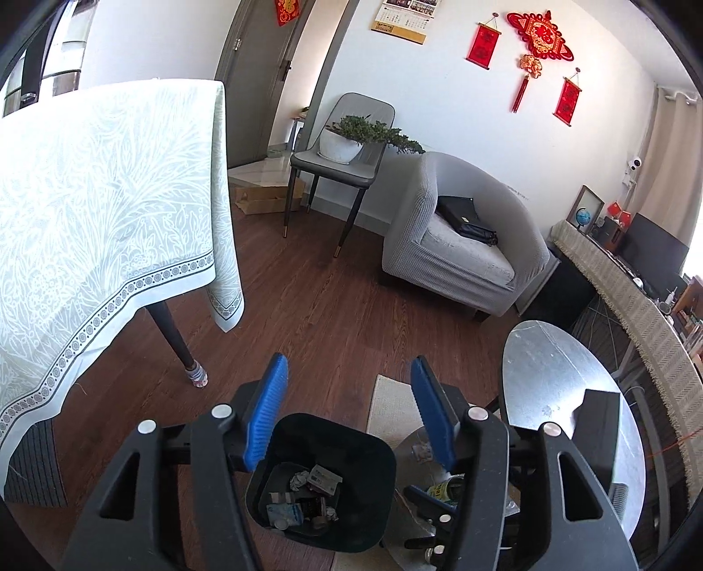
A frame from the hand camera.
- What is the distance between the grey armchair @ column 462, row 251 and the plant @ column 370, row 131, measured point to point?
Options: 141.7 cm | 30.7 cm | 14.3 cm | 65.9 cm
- 65.9 cm
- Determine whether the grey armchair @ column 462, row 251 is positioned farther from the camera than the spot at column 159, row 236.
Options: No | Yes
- Yes
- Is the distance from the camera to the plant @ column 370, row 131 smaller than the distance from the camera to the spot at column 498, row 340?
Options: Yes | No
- Yes
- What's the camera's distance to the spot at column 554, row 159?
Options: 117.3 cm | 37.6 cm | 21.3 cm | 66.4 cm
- 117.3 cm
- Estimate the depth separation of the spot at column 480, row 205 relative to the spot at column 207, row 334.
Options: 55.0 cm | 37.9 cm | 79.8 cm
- 55.0 cm
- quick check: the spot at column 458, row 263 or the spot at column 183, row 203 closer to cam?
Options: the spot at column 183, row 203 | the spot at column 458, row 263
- the spot at column 183, row 203
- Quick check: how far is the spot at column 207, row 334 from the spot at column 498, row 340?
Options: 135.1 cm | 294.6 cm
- 135.1 cm
